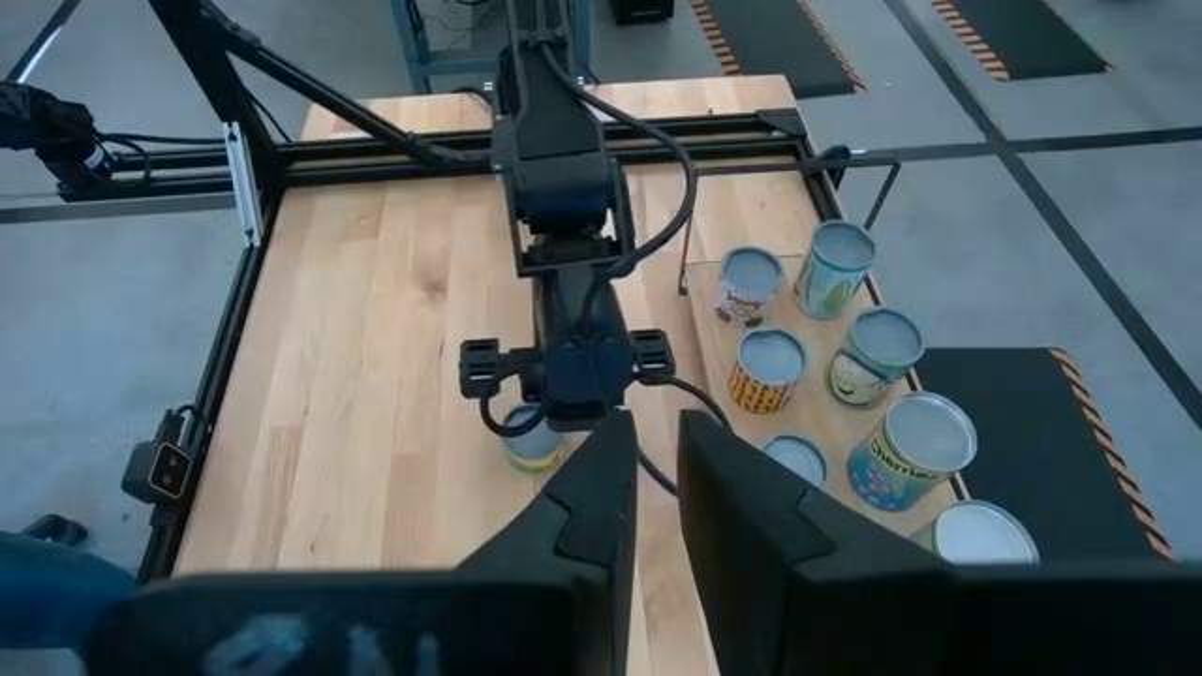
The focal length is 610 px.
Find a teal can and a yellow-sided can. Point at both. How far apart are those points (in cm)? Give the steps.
Teal can: at (840, 256), depth ≈ 59.8 cm
Yellow-sided can: at (770, 359), depth ≈ 56.1 cm
Gap in the image plane ≈ 12.8 cm
Depth gap = 59.8 - 56.1 = 3.7 cm
Straight-line distance = √(gap in the image plane² + depth gap²) = √(12.8² + 3.7²) = 13.3 cm
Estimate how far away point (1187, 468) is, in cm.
149.6
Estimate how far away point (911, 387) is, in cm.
63.0
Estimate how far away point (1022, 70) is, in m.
2.481
